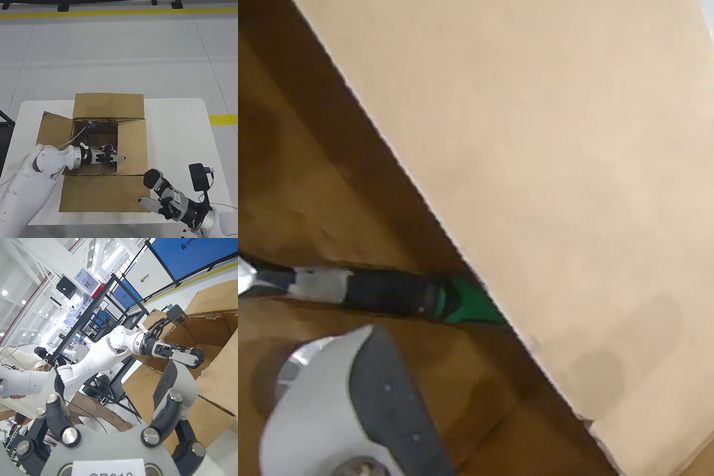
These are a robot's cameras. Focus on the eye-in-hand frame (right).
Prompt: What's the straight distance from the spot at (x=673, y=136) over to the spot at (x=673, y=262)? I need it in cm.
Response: about 4.5 centimetres

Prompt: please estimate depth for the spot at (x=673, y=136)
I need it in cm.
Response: about 16.2 centimetres

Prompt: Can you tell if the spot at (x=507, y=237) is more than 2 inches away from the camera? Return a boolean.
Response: true

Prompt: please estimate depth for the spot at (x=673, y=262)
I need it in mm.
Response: about 159 millimetres

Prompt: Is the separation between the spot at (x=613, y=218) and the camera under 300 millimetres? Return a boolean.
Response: true

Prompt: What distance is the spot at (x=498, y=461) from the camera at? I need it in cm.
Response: about 22.7 centimetres

